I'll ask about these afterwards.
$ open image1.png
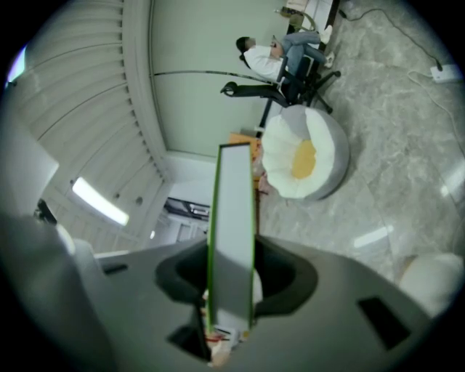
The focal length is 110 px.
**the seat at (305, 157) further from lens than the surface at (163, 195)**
No.

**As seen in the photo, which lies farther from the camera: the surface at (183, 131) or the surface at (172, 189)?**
The surface at (172, 189).

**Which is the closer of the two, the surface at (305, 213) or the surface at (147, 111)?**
The surface at (305, 213).

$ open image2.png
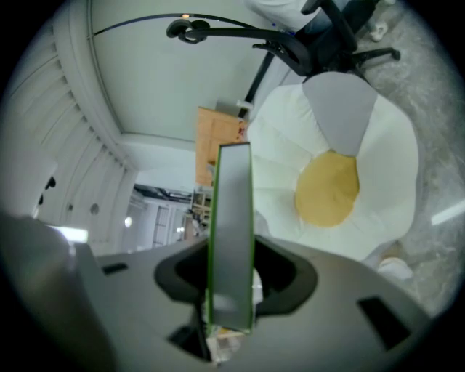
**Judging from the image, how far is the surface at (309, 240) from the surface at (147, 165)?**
289cm.

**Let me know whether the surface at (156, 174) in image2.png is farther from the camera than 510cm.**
No.

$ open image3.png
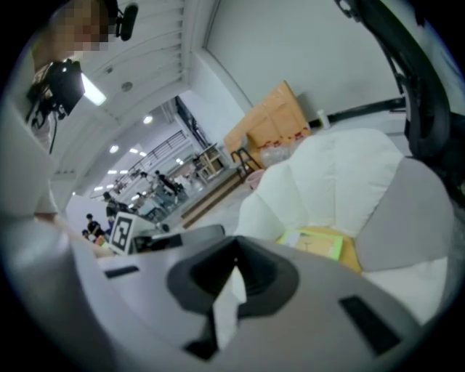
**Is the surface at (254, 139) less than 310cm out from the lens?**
Yes.

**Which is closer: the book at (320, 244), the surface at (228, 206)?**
The book at (320, 244).

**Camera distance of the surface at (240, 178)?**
209cm.

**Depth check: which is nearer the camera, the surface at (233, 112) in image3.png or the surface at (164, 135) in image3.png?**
The surface at (233, 112) in image3.png.

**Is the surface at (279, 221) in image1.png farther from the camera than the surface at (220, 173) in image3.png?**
No.

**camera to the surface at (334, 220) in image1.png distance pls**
65cm.

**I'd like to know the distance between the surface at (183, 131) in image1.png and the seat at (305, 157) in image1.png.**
224cm.

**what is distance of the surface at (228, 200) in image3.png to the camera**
183cm.

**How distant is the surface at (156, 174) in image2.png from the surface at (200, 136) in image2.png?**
186cm.

